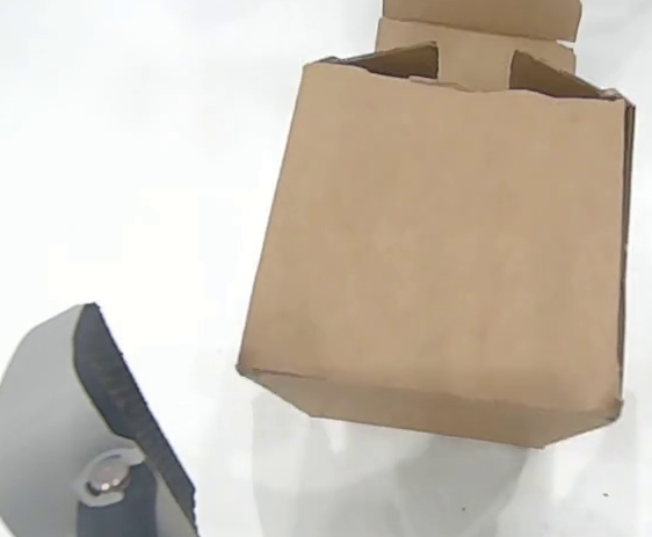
### Report the depth value at the spot at (117,507).
[a] 4.9 cm
[b] 3.2 cm
[c] 7.4 cm
[d] 2.2 cm
c

### Report the depth value at the spot at (178,31).
[a] 50.2 cm
[b] 27.1 cm
b

### Report the depth value at the spot at (136,249).
[a] 23.1 cm
[b] 64.9 cm
[c] 38.7 cm
[d] 108.8 cm
a

### Report the depth value at the spot at (125,316).
[a] 38.5 cm
[b] 22.0 cm
b

### Report the depth value at the spot at (335,42).
[a] 46.3 cm
[b] 25.5 cm
[c] 14.0 cm
b

